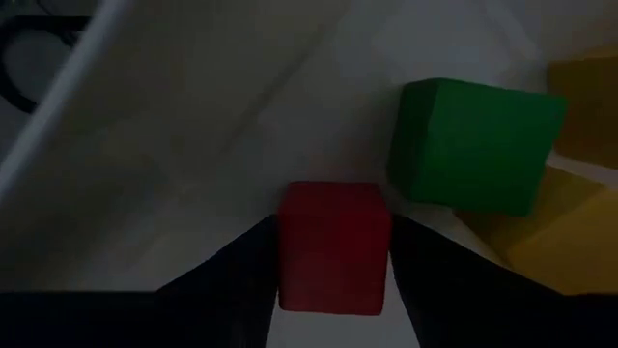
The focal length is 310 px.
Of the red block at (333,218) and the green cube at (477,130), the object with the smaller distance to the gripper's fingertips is the red block.
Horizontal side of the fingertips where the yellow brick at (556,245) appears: right
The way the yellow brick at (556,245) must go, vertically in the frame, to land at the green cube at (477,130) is up.
